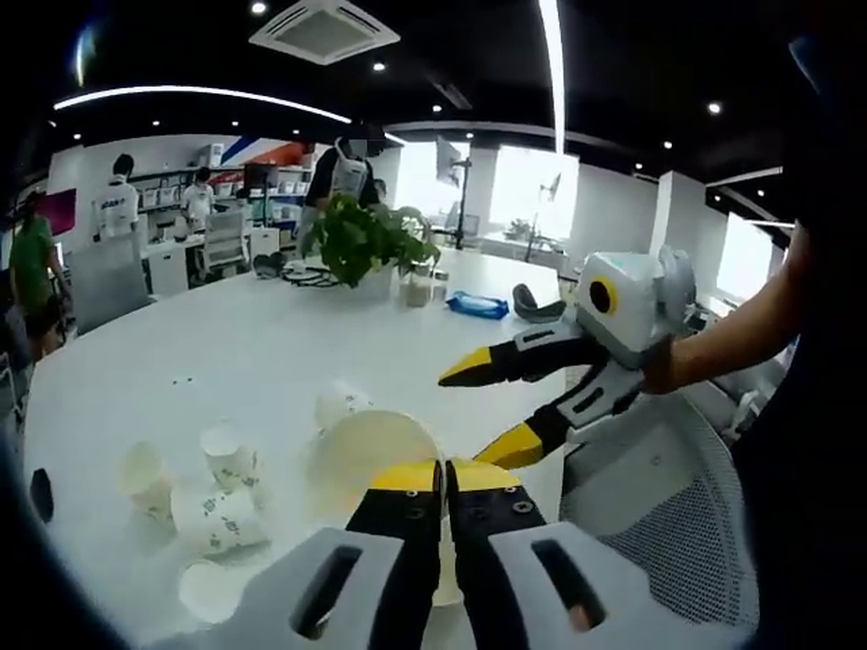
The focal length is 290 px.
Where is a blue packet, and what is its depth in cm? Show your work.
Position in the image: (465, 304)
Endpoints: (449, 299), (509, 312)
Apparent size = √((509 − 449)² + (312 − 299)²) = 61 px
True size ≈ 17.8 cm
Distance from the camera = focal length × true size / apparent size = 290 × 17.8 / 61 = 84.6 cm
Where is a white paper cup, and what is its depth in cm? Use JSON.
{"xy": [342, 400], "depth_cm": 32.1}
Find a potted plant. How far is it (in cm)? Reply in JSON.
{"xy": [359, 240], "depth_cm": 68.5}
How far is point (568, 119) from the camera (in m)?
3.51
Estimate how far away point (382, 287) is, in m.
0.85
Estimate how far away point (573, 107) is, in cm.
305.0
